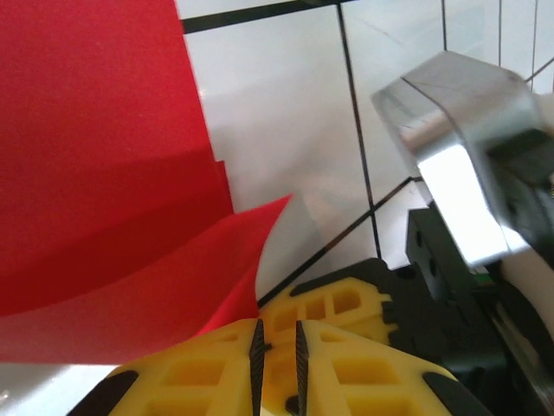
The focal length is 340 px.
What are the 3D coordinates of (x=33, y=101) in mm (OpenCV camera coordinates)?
(-56, -25, 79)

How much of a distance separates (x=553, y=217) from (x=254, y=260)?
0.302ft

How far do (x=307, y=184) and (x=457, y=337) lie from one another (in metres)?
0.078

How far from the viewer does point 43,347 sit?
8.6 centimetres

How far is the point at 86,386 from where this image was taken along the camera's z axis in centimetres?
9.6

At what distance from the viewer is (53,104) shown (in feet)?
0.266

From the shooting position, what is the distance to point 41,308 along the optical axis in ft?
0.279

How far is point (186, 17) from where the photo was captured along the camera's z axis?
100 millimetres

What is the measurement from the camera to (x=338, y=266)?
0.553 feet

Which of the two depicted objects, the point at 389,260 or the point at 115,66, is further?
the point at 389,260

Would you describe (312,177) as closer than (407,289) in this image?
No

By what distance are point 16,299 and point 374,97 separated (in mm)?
150

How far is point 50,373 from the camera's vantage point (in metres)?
0.089

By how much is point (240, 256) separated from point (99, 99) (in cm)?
6.7

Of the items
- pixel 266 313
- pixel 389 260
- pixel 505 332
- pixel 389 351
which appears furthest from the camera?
pixel 389 260

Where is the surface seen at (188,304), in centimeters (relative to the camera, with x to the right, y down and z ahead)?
(-2.9, 3.1, 11.2)

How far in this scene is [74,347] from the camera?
0.091 m

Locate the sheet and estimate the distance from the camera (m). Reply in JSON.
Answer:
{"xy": [131, 287], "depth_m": 0.100}
